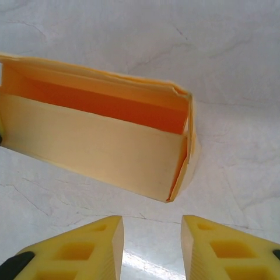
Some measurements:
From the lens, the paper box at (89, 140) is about 13.5 cm away.
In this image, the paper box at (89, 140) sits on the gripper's left.
